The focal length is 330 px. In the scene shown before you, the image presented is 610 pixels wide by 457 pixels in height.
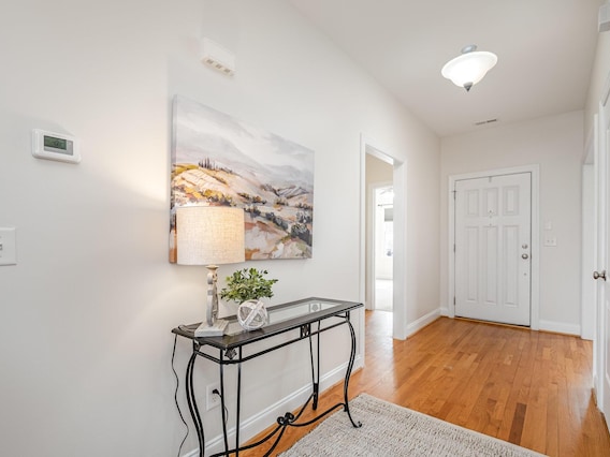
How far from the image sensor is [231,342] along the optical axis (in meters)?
1.29

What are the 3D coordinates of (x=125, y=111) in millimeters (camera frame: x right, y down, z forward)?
(-745, -486, 1349)

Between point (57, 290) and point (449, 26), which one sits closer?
point (57, 290)

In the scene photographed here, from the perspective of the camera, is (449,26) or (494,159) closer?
(449,26)

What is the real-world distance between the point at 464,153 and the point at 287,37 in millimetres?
3529

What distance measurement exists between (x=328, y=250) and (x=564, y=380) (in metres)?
2.22

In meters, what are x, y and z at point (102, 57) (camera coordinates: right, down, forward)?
(-0.80, -0.67, 1.28)

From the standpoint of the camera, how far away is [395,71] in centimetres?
311

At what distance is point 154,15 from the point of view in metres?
1.45

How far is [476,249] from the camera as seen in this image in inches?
182

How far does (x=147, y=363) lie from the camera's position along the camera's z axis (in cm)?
141

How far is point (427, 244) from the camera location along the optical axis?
4.45m

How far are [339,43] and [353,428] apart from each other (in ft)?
9.11

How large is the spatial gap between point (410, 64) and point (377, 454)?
3003 millimetres

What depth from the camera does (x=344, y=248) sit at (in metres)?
2.73

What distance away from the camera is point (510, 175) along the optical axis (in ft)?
14.4

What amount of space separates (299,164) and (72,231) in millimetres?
1366

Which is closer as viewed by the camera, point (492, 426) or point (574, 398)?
point (492, 426)

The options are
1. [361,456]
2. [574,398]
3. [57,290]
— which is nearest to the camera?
[57,290]

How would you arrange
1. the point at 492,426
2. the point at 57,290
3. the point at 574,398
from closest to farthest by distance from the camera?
1. the point at 57,290
2. the point at 492,426
3. the point at 574,398

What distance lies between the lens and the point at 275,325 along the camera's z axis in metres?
1.58

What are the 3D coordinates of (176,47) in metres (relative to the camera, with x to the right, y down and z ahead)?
(-0.61, -0.85, 1.54)

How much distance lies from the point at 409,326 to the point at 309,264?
2.14m
